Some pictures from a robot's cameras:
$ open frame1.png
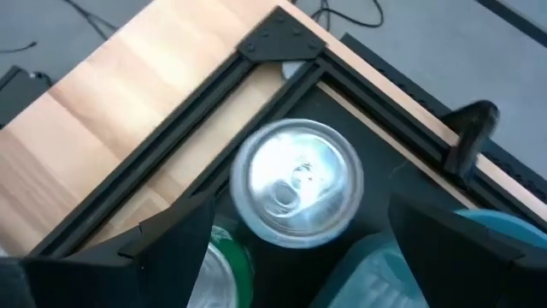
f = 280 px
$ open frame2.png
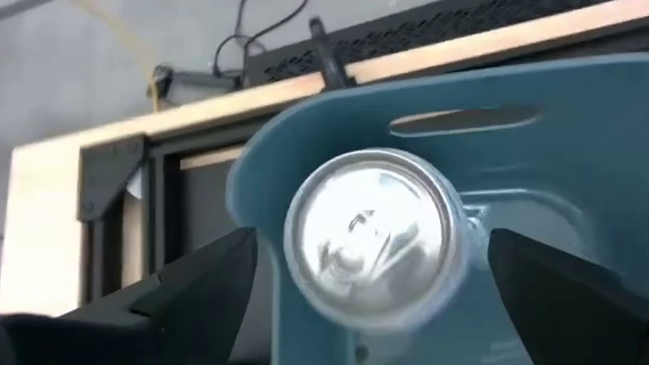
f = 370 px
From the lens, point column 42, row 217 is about 33.0cm away.
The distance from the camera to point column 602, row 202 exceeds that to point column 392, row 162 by 5.1cm.
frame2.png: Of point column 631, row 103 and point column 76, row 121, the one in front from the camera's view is point column 631, row 103.
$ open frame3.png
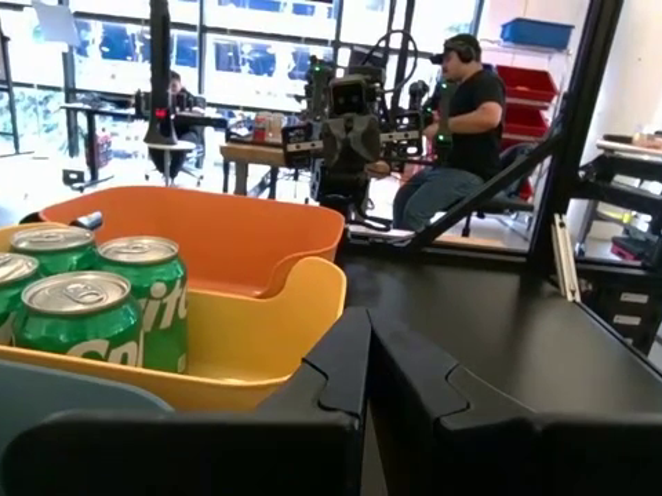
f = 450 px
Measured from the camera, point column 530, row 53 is 293.9cm away.
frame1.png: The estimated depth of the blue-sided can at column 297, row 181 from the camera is 13.2cm.
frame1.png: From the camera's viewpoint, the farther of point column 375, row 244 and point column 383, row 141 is point column 383, row 141.
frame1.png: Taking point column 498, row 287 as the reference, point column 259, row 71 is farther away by 20.7cm.
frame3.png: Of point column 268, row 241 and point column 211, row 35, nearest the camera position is point column 268, row 241.
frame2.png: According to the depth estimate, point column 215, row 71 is 129.4cm from the camera.
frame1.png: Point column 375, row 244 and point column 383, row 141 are 11.5cm apart.
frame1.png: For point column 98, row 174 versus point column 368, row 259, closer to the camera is point column 368, row 259.
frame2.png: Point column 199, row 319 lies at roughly 7.4cm from the camera.
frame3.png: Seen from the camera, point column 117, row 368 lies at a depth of 19.8cm.
